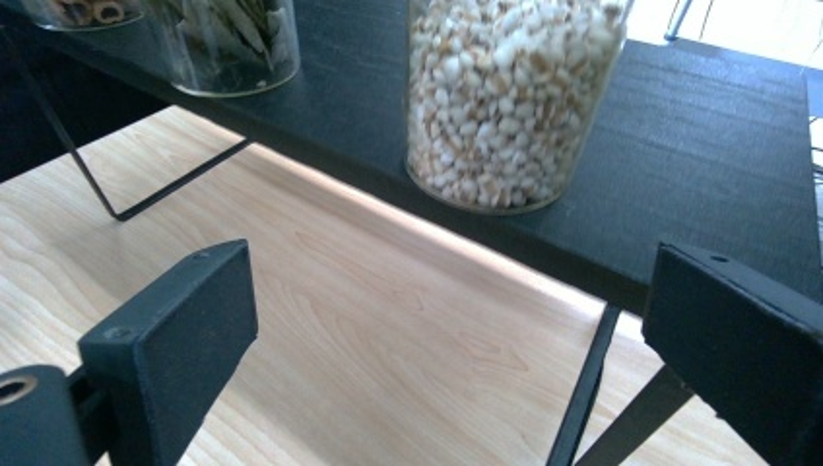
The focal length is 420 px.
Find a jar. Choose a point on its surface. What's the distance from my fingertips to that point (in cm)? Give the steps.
Where the fingertips would meet: pixel (444, 257), depth ≈ 11.2 cm
Jar: pixel (513, 59), depth ≈ 11.6 cm
Ahead = object depth - fingertip depth = 11.6 - 11.2 = 0.4 cm
Right of the fingertips ≈ 1.9 cm
Down from the fingertips ≈ -5.4 cm
Distance = √(ahead² + right² + down²) = √(0.4² + 1.9² + (-5.4)²) = 5.7 cm
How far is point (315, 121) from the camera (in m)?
0.182
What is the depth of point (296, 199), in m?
0.468
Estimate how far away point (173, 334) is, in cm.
6.4
